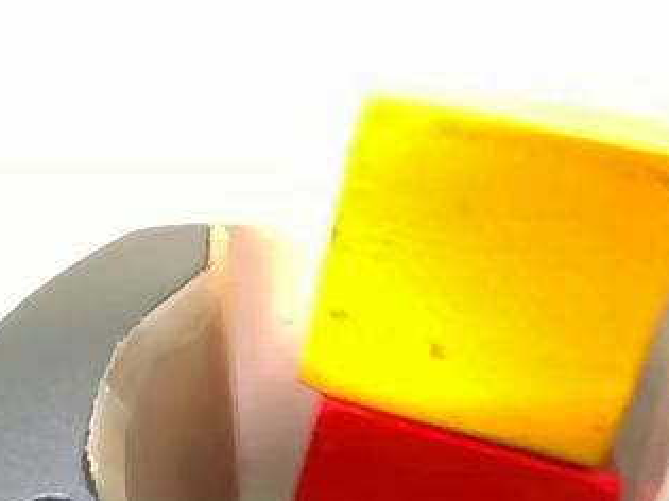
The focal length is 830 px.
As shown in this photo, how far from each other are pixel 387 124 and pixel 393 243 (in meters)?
0.015

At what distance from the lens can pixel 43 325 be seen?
92mm

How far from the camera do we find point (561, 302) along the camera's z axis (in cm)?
10.4

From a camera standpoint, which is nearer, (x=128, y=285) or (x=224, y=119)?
(x=128, y=285)

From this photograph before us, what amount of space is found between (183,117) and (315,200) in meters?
0.027

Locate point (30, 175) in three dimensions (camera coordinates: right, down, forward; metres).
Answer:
(-0.058, -0.014, 0.153)

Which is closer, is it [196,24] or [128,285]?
[128,285]

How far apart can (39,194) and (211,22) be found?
0.046 meters

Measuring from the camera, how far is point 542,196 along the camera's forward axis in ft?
0.334

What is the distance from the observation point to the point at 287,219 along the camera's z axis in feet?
0.485

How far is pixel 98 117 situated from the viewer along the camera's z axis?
5.82 inches

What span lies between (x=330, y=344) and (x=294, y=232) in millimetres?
42

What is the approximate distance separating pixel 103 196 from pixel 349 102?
0.048m

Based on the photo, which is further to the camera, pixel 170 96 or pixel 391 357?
pixel 170 96

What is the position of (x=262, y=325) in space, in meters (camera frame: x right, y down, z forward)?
(-0.014, 0.014, 0.153)

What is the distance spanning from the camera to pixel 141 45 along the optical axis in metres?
0.144

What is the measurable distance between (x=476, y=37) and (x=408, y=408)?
0.200 ft

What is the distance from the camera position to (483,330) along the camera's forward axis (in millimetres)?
106

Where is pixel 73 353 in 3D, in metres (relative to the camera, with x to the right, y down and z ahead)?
(-0.028, 0.011, 0.087)

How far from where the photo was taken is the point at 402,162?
103mm

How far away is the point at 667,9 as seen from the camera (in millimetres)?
132
